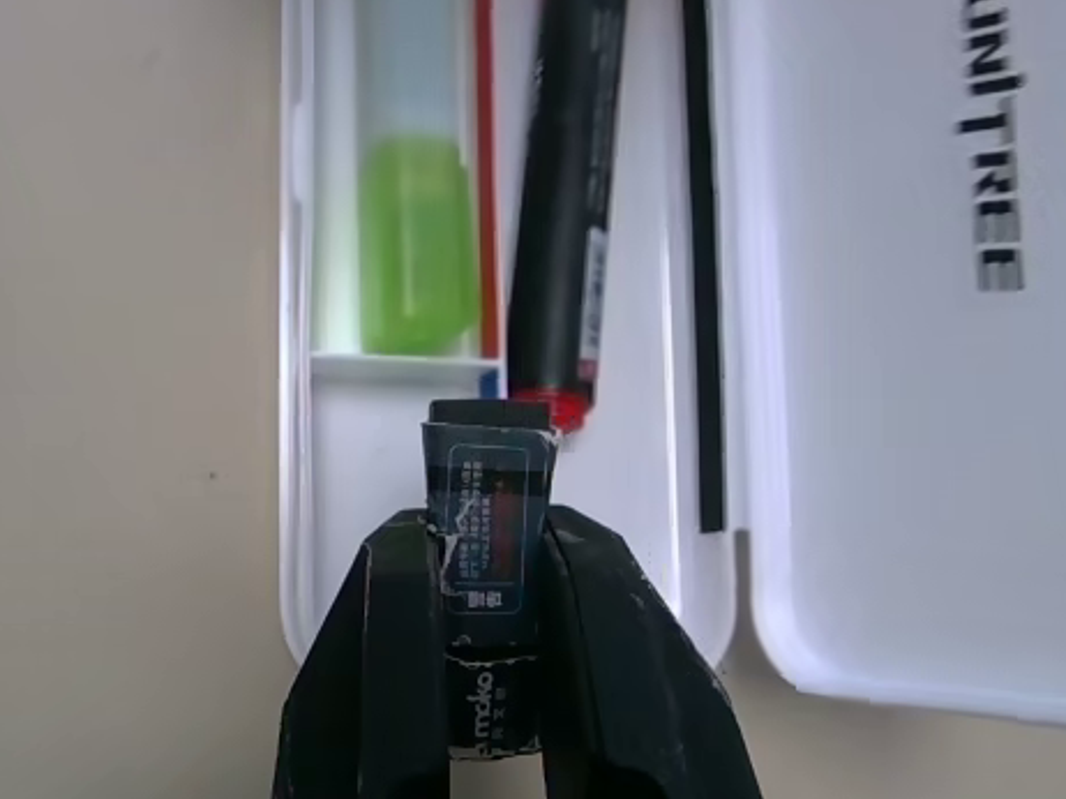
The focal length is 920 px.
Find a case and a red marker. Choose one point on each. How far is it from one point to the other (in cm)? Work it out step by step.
Case: pixel (947, 432), depth ≈ 15.6 cm
Red marker: pixel (557, 287), depth ≈ 17.4 cm
Offset across the image ≈ 7.1 cm
Depth offset = 17.4 - 15.6 = 1.8 cm
Straight-line distance = √(offset across the image² + depth offset²) = √(7.1² + 1.8²) = 7.3 cm
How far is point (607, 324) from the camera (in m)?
0.189
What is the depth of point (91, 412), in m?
0.166
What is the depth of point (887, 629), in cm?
16.1
